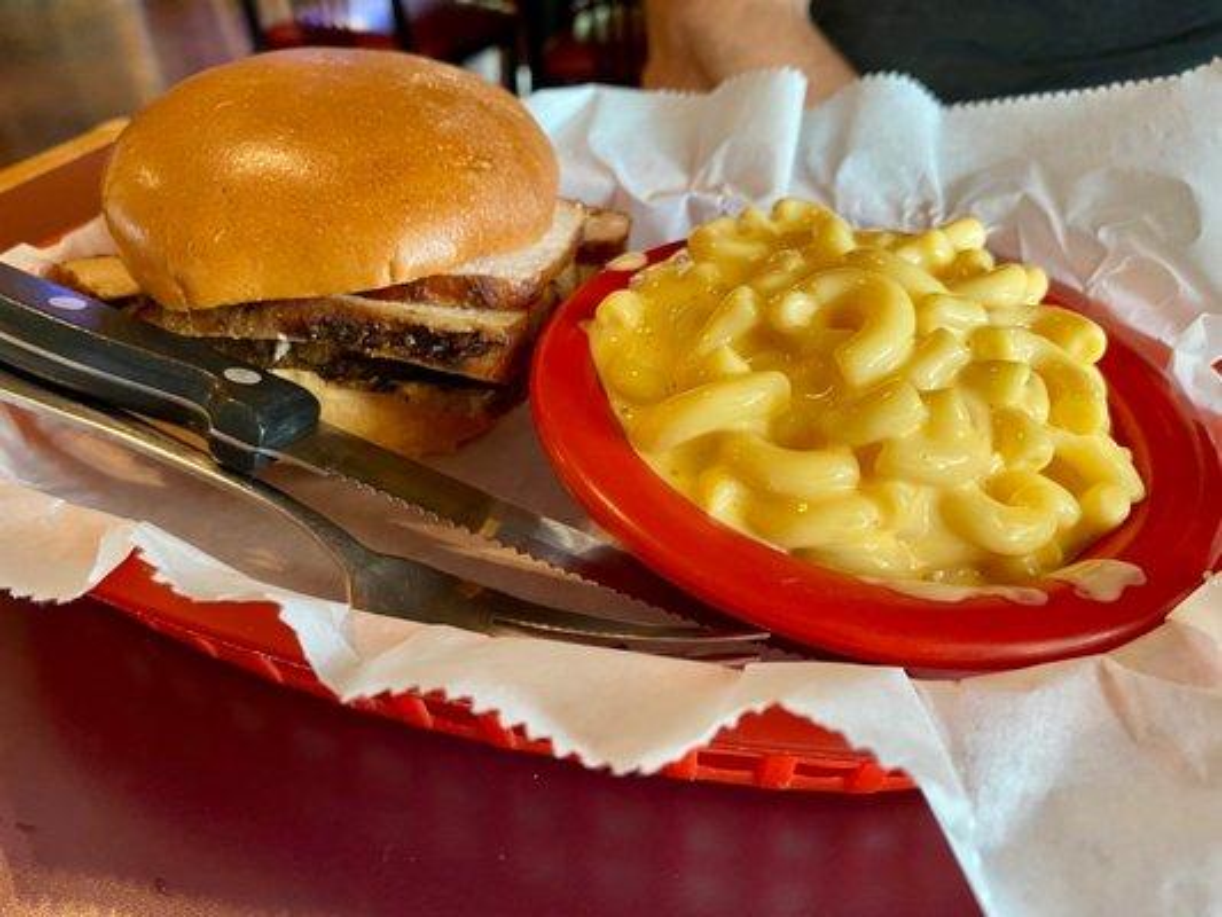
Find the depth of the sandwich. In cm, please. Leave out the unit. Answer: 44.1
Could you tell me how far apart the point at (583, 425) and the red plastic basket @ (285, 665) really are in cm? Leave out the unit. Answer: 8.6
Order the macaroni and cheese and the bottom bun @ (406, 413) by distance to the camera: which is closest? Answer: macaroni and cheese
